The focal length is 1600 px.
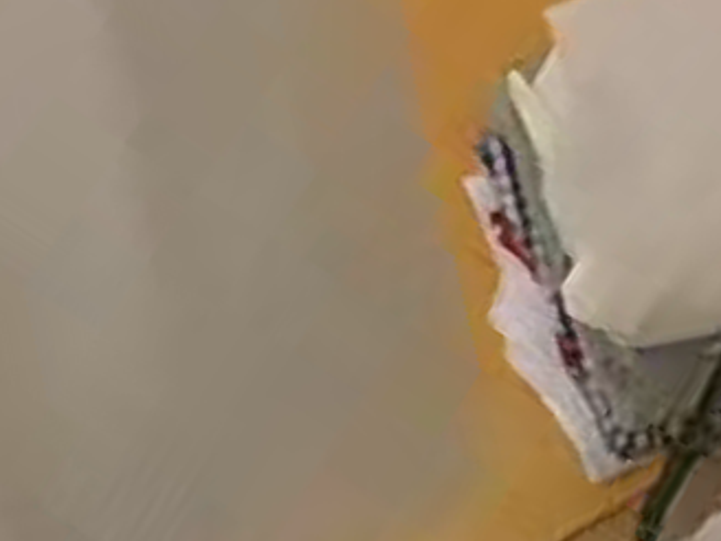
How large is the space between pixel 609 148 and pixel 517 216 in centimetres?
15.7

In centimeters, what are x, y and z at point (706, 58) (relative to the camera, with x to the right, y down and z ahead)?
(16.9, -10.3, 76.7)

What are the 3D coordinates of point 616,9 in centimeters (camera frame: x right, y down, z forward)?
(12.4, -12.7, 76.7)

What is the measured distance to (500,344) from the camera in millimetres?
911

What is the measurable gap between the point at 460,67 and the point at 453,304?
0.473 ft

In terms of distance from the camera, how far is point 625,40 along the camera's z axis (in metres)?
0.765

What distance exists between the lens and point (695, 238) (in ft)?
2.461

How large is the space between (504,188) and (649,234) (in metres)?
0.179

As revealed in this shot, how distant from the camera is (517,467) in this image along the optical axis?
903 millimetres

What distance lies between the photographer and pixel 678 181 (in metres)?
0.758

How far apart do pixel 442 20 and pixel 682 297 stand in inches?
11.40

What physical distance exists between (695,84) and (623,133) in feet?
0.146

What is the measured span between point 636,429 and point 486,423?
0.104 m

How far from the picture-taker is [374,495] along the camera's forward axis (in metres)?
0.906

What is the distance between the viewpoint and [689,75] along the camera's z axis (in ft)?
2.511

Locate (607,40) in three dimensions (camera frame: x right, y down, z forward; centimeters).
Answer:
(11.9, -11.1, 76.3)

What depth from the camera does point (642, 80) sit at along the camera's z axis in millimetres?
763

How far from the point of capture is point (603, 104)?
0.760m
